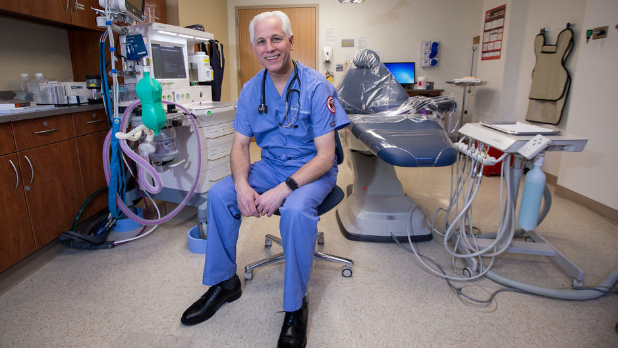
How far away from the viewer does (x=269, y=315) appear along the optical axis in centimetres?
144

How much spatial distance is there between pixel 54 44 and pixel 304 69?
199 centimetres

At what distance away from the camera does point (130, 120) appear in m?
2.01

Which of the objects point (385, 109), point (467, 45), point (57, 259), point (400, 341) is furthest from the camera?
point (467, 45)

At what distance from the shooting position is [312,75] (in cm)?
155

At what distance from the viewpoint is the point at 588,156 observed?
8.29 feet

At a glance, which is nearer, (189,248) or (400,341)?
(400,341)

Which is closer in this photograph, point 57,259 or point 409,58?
point 57,259

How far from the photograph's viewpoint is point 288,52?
1481mm

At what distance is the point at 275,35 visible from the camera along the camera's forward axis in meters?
1.41

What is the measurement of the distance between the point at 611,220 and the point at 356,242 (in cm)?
178

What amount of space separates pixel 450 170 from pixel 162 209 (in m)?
2.81

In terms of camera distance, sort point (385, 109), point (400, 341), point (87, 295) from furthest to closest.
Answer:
1. point (385, 109)
2. point (87, 295)
3. point (400, 341)

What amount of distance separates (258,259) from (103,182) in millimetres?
1192

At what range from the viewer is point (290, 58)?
152cm

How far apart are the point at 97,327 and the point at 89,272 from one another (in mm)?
489

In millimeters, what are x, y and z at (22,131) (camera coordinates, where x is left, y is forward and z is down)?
(1356, 1650, -201)

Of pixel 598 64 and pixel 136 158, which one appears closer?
pixel 136 158

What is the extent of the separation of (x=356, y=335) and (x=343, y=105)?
1524 mm

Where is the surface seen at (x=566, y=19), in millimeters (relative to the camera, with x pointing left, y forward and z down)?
(-2179, 2949, -1305)

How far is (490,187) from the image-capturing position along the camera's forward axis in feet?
10.1

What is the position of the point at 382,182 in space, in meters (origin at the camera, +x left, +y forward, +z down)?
(-0.48, 2.26, 0.06)

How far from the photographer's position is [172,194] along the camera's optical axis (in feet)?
7.77
